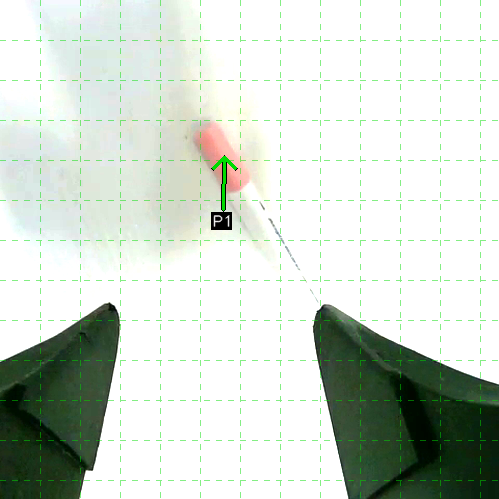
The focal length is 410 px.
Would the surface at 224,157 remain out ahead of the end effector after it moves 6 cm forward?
Yes
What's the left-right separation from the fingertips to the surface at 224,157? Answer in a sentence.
Centering the tool tip on the surface at 224,157 calls for a sideways translation of 0.4 cm to the right.
